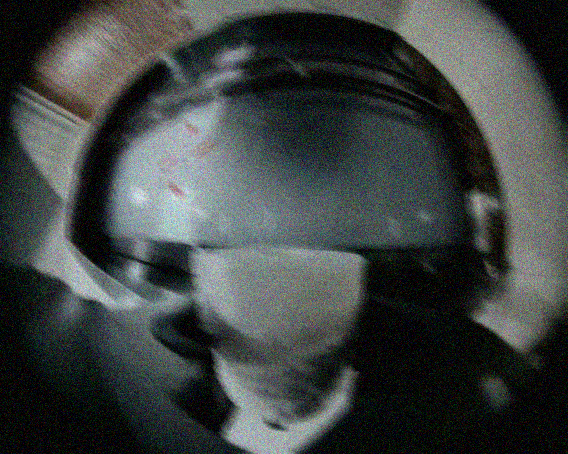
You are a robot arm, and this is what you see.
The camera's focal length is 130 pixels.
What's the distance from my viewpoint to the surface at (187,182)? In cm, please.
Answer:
43.9 centimetres
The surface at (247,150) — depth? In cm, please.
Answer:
42.8 centimetres
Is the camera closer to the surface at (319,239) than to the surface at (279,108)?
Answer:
yes
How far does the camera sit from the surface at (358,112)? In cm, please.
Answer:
41.0 centimetres
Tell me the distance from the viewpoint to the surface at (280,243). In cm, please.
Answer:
38.8 centimetres
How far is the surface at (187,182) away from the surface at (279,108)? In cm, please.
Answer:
46.7 centimetres
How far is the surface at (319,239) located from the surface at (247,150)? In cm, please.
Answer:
38.9 centimetres
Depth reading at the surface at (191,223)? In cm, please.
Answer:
42.2 centimetres
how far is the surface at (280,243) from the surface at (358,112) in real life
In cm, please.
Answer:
60.7 centimetres
